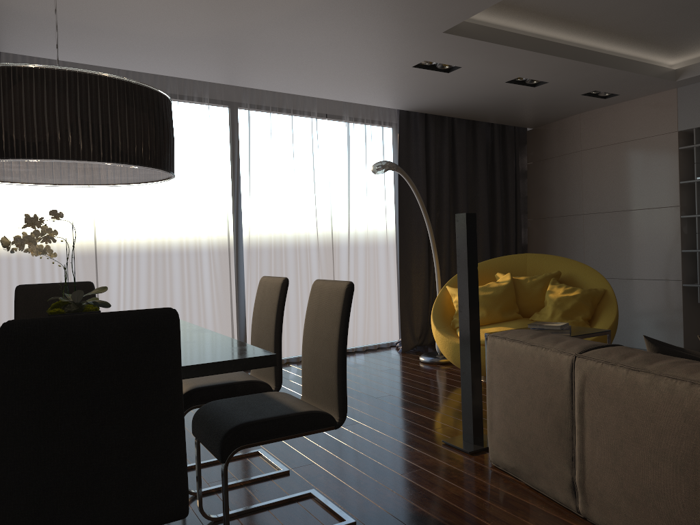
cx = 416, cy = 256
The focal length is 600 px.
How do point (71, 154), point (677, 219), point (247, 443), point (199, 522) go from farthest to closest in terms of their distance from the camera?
point (677, 219), point (199, 522), point (247, 443), point (71, 154)

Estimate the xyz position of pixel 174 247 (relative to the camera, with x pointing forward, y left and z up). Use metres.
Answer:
(5.20, 2.09, 0.08)

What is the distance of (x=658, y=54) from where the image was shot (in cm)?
519

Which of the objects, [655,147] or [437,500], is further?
[655,147]

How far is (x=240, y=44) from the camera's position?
13.3 ft

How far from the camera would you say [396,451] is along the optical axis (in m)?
3.23

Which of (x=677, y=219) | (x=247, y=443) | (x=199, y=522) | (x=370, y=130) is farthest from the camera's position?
(x=370, y=130)

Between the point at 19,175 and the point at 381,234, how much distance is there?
4405mm

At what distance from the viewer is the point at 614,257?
6271 millimetres

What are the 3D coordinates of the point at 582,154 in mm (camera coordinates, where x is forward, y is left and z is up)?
(6563, -1820, 1117)

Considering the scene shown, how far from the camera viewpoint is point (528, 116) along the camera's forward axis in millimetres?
6655

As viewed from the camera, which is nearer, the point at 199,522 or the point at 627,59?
the point at 199,522

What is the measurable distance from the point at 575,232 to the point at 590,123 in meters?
1.20

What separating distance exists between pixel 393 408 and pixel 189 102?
3221 millimetres

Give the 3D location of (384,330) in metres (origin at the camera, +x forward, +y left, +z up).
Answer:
(6.58, 0.35, -0.81)

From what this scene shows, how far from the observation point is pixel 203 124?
5316 millimetres

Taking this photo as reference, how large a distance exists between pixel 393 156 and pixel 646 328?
10.5 ft

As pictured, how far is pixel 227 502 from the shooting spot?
6.91 ft

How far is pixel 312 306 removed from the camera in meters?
2.62

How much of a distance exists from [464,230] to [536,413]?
3.63 ft

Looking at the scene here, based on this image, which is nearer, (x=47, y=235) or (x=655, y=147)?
(x=47, y=235)

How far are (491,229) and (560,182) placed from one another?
3.21 feet

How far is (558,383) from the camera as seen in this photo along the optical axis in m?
2.41
